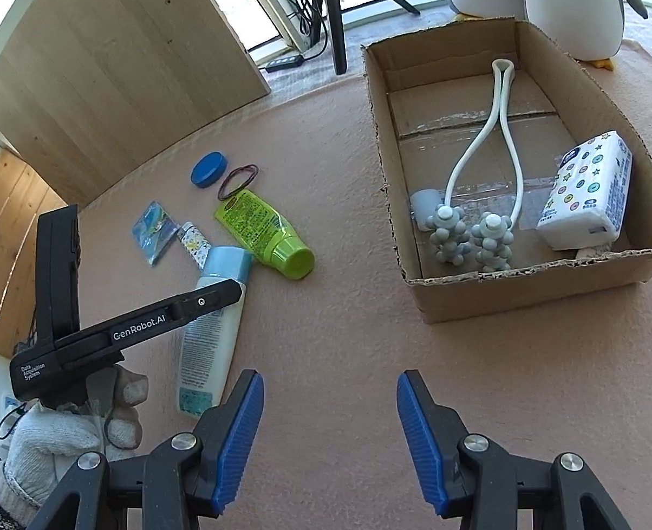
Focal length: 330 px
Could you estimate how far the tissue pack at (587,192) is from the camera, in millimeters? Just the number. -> 136
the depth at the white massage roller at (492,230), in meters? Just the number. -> 0.156
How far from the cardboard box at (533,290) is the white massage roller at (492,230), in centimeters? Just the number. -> 3.8
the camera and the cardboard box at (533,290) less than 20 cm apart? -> yes
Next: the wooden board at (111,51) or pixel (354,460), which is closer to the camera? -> pixel (354,460)
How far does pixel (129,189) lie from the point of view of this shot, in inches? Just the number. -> 19.9
